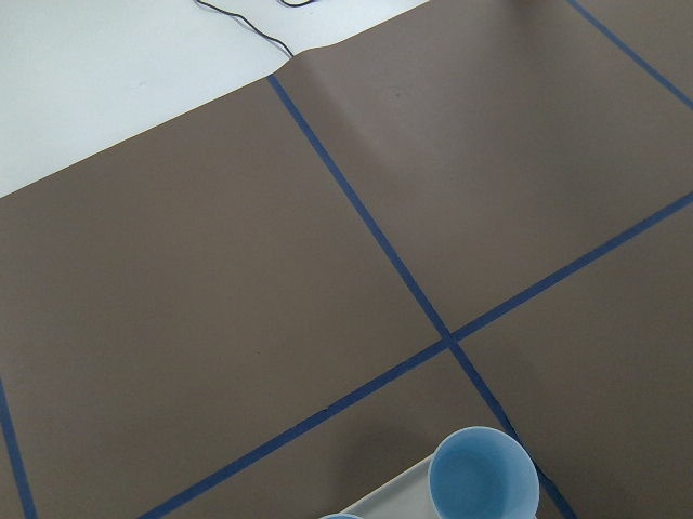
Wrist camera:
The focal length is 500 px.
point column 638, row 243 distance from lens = 51.1 cm
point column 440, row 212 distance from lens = 53.9 cm
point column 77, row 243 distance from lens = 54.7 cm
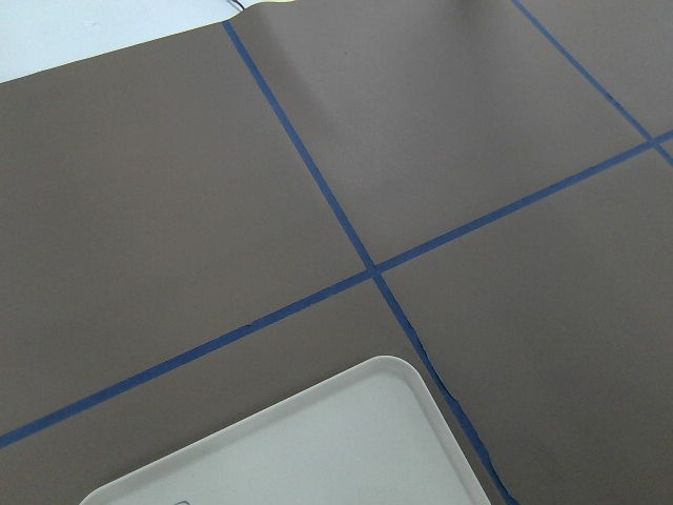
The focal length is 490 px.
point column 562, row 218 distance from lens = 53.9 cm
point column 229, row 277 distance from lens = 47.9 cm
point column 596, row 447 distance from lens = 43.3 cm
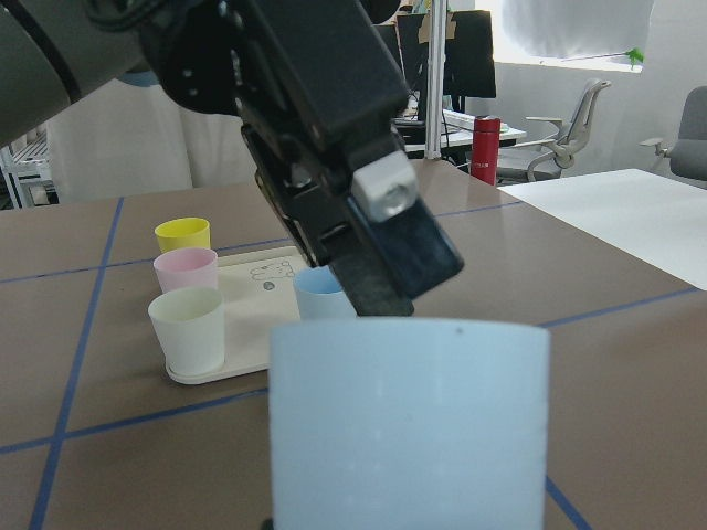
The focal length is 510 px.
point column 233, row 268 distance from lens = 80.4 cm
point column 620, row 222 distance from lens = 119.9 cm
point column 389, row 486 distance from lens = 10.1 cm
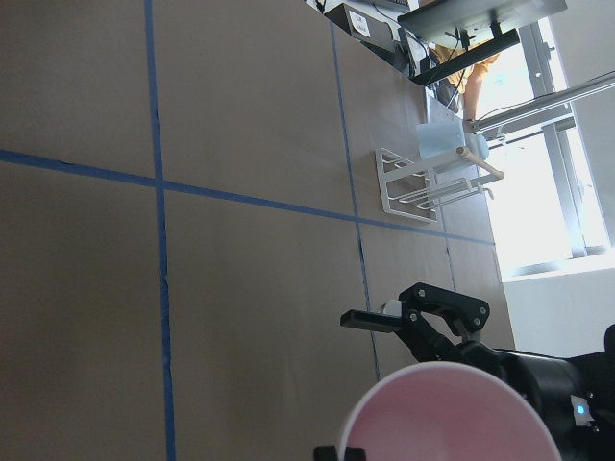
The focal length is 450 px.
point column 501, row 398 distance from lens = 21.6 cm
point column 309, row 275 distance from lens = 65.3 cm
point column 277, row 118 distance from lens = 67.1 cm
